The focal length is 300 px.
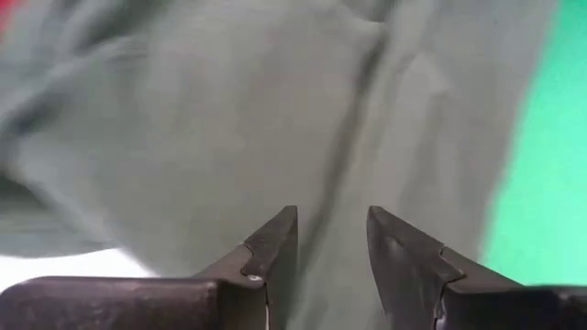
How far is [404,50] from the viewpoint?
220 mm

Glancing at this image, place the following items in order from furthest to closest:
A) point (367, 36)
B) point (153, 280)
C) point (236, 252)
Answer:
point (367, 36), point (236, 252), point (153, 280)

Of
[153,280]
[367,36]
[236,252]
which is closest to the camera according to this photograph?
[153,280]

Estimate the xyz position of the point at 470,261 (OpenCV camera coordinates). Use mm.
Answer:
(38, 21, 65)

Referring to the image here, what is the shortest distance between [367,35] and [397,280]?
185 mm

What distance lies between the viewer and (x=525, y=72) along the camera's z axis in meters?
0.251

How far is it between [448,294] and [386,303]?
0.112 feet

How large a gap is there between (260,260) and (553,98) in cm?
31.5

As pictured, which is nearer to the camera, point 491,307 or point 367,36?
point 491,307

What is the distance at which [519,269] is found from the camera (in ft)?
0.745

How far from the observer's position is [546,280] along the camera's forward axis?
0.223 metres

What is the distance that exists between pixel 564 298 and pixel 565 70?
1.079 ft

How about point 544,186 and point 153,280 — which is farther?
point 544,186

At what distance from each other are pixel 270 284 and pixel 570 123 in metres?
0.312

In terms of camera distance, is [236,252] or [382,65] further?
[382,65]

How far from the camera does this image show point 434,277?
0.060m

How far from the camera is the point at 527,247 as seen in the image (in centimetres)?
23.0

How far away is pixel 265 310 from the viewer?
6.0 cm

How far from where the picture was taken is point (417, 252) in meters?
0.070

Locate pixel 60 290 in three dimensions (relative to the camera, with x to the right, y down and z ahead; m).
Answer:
(-0.029, 0.015, 0.036)

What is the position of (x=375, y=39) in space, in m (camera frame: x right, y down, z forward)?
(0.058, -0.093, 0.215)

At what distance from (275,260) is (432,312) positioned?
1.36 inches

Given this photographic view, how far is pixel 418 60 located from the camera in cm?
22.3
